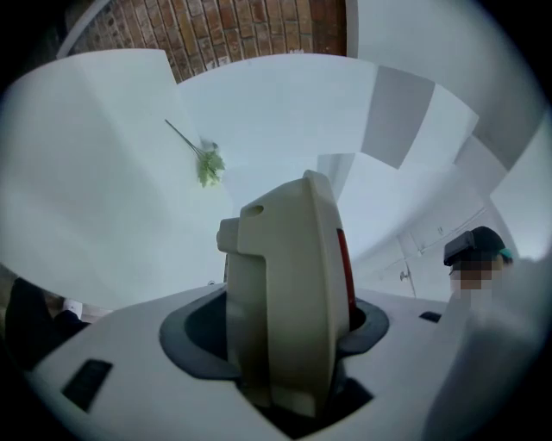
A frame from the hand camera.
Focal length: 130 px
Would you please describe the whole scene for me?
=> This is a fisheye view with dark, rounded edges, and a beige device with a red strip on its side fills the lower middle. Behind it are large white surfaces with a green sprig lying on one, and a patch of brick shows at the top. On the right is a person with a dark cap and a headset, whose face is pixelated.
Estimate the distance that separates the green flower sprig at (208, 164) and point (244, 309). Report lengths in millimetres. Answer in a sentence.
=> Measured in 3D, the distance from the green flower sprig at (208, 164) to point (244, 309) is 462 mm.
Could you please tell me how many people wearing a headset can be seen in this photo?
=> There is one person wearing a headset, on the right side of the photo.
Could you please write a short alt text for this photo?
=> A wide-angle wrist-camera view of a beige gripper part in front of white surfaces, with a green sprig lying on one of them.
